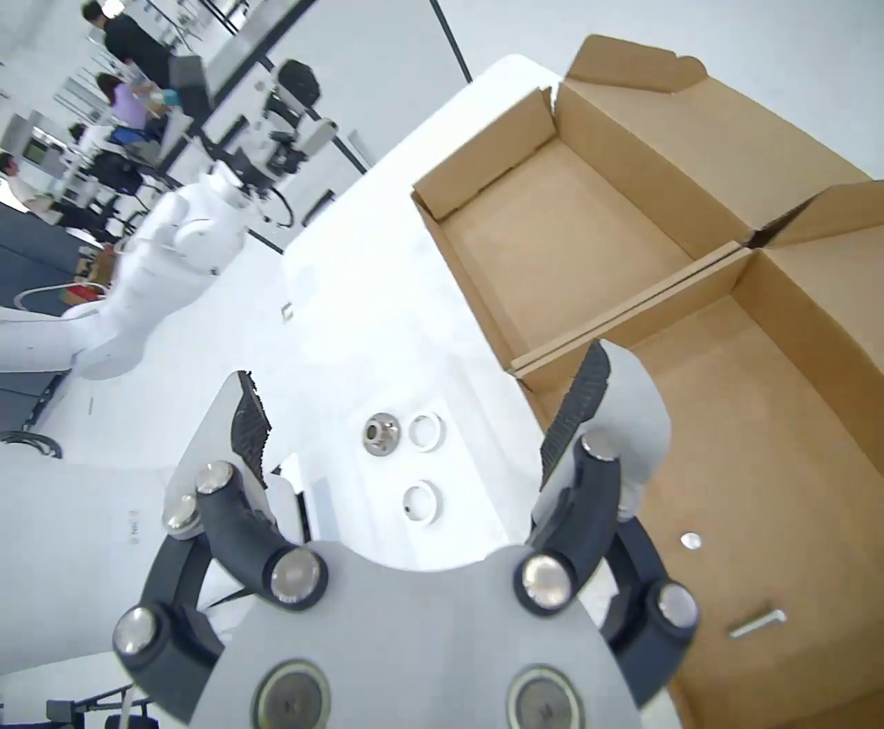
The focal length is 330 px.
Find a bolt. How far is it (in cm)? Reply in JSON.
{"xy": [757, 623], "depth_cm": 20.4}
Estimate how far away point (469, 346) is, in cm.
41.4
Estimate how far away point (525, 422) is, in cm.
34.9
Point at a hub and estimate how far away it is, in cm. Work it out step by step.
Position in the image: (381, 433)
Endpoints: (381, 413), (381, 456)
Apparent size = 456 - 413 = 43 px
Real size ≈ 5.5 cm
Distance = focal length × real size / apparent size = 330 × 5.5 / 43 = 42.2 cm
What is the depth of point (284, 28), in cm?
61.6
